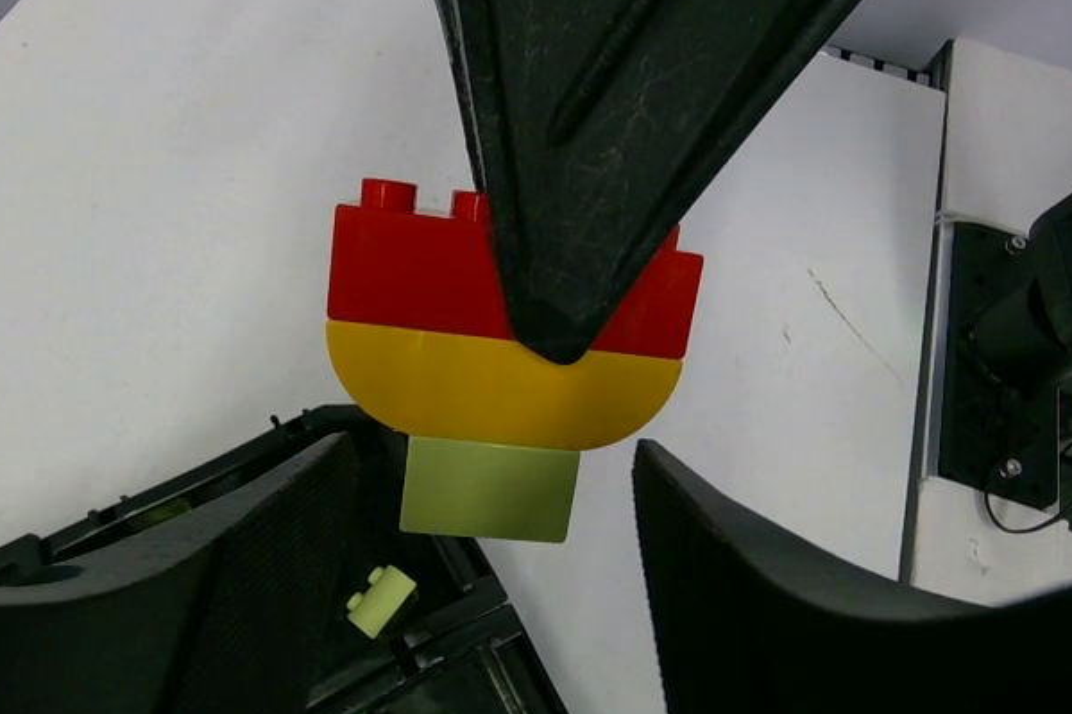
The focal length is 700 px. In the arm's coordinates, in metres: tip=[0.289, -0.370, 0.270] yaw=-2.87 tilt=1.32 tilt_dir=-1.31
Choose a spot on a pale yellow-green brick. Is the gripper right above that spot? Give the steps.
Pale yellow-green brick: pixel (378, 603)
Going straight down, the gripper lands at: (490, 452)
Offset right in the picture ≈ -0.047 m
Offset up in the picture ≈ -0.008 m
Picture right, in the arm's axes = (cos(yaw), sin(yaw)) = (cos(-2.87), sin(-2.87)) = (-0.963, -0.268)
Picture up, in the arm's axes = (-sin(yaw), cos(yaw)) = (0.268, -0.963)
Move = offset right × picture right + offset up × picture up = -0.047 × (-0.963, -0.268) + (-0.008) × (0.268, -0.963) = (0.043, 0.020) m
New position = tip + move = (0.289, -0.370) + (0.043, 0.020) = (0.332, -0.350) m
Distance to move = √(0.043² + 0.020²) = 0.047 m
Lined up (within 0.02 m)? 0.047 ≥ 0.02, so no
